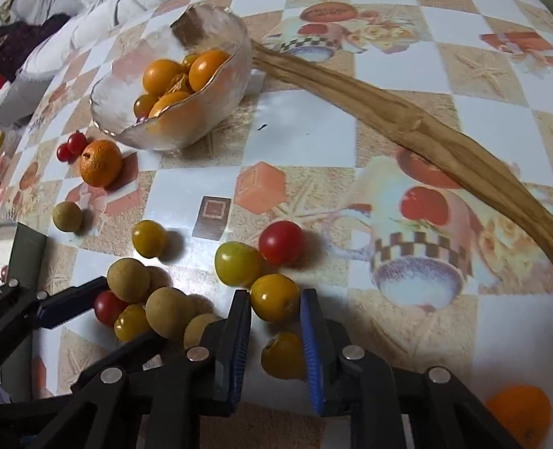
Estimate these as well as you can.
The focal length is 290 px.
Operator: Which one is deeper in the image, the surface at 500,184 or the surface at 262,73? Answer in a sentence.
Robot: Depth comparison of the surface at 262,73 and the surface at 500,184: the farther is the surface at 262,73.
Operator: Please tell me the depth of the surface at 235,88 as seen from the camera. In centimetres, please. A rough figure will do. Answer in a sentence.
Robot: Along the camera's viewing axis, the surface at 235,88 is 16 cm out.
Operator: What is the true 3D distance from the surface at 61,134 to the surface at 235,88 (centimetres)? A rough figure will do. Answer in a sentence.
Robot: The Euclidean distance from the surface at 61,134 to the surface at 235,88 measures 26 cm.
Operator: Kindly provide the distance between the surface at 262,73 and the surface at 377,203. In centimetres, please. A rough figure will do. Answer in a sentence.
Robot: As the crow flies, the surface at 262,73 to the surface at 377,203 is 13 cm.
Operator: Determine the distance from the surface at 500,184 to the surface at 453,371. In centimetres, please. A rough figure will do. Answer in a sentence.
Robot: Between the surface at 500,184 and the surface at 453,371, the distance is 9 cm.
Operator: What distance separates the surface at 387,142 from the camera (centimetres)? A rough figure will do. Answer in a sentence.
Robot: The surface at 387,142 appears at a camera distance of 15 cm.
Operator: Tell me how far into the scene the surface at 453,371 sits, measured from the camera. In centimetres, please. A rough figure will do. Answer in a sentence.
Robot: From where the picture was taken, the surface at 453,371 is about 10 cm away.
Operator: Camera-to-surface at 377,203 range (centimetres)? A rough figure will do. Answer in a sentence.
Robot: The camera is separated from the surface at 377,203 by 14 cm.
